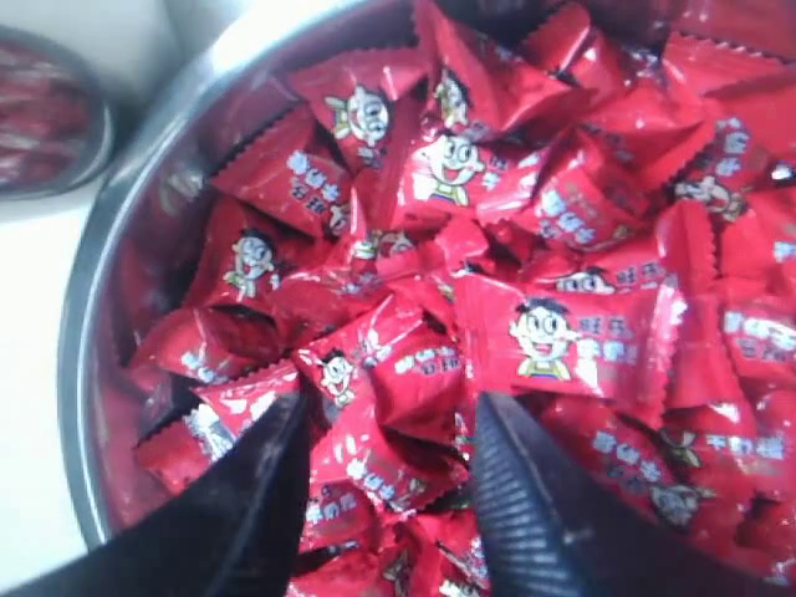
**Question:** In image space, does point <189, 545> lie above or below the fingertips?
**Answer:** below

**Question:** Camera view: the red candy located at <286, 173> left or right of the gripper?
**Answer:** left

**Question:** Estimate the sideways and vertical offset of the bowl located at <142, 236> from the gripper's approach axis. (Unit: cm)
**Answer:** left by 5.8cm; up by 3.0cm

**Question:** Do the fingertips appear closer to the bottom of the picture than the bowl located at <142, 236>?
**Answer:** yes

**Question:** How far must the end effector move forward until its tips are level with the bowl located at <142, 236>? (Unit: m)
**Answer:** 0.035m

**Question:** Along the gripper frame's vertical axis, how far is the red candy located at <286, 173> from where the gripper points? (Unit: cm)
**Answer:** up by 4.4cm

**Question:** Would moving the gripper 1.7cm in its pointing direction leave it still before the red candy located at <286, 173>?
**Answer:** yes

